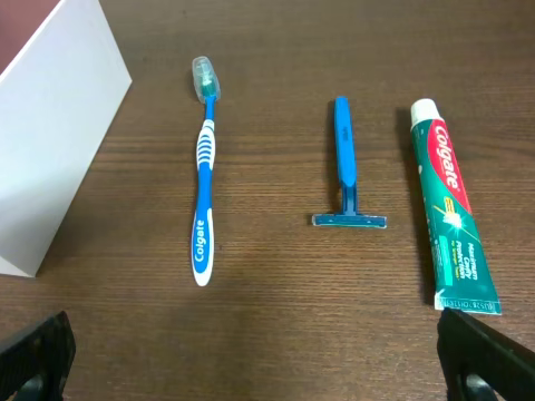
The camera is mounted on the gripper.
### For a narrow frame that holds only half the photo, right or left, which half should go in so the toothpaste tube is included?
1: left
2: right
2

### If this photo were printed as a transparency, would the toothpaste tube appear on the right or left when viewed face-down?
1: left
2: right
1

